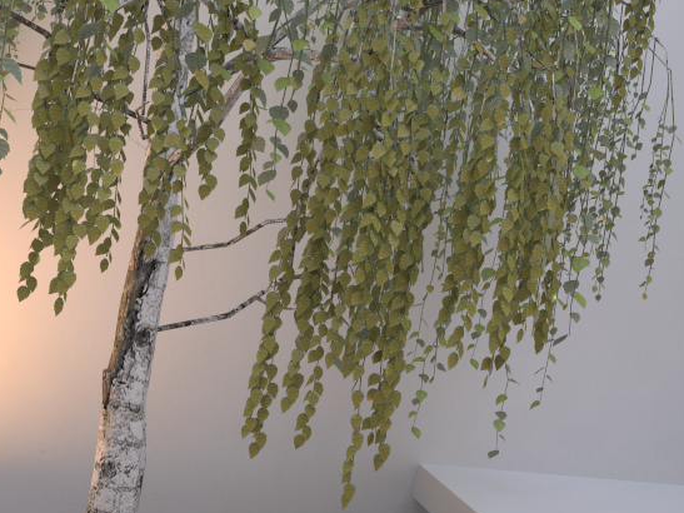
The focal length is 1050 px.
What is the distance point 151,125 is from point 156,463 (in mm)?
1612

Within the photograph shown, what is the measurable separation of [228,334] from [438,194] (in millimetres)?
713

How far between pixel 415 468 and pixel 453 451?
0.12 m

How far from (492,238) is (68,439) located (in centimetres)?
129

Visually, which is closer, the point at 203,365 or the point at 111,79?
the point at 111,79

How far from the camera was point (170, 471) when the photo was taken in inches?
119

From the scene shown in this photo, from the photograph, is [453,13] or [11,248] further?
[11,248]

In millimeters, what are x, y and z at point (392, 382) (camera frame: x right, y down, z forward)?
(75, 184, 1553)

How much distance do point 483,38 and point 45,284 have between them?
4.53 feet

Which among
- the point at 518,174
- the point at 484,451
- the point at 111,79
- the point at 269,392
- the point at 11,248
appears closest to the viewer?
the point at 518,174

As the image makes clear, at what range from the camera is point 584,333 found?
3.22 m

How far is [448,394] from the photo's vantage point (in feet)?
10.3

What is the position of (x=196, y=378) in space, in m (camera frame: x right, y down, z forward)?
(-0.39, 0.34, 3.02)

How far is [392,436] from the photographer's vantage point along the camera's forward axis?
313 centimetres

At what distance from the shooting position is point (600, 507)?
2799 mm

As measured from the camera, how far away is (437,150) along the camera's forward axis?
1.75 metres

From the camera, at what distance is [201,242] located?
3014mm

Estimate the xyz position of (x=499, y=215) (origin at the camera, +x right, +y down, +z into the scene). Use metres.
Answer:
(0.47, -0.12, 3.16)

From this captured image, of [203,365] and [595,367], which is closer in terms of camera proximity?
[203,365]

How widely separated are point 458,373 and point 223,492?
745mm

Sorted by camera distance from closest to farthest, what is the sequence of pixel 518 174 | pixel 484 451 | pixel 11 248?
1. pixel 518 174
2. pixel 11 248
3. pixel 484 451

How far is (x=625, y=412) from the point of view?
128 inches

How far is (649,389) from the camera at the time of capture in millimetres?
3272
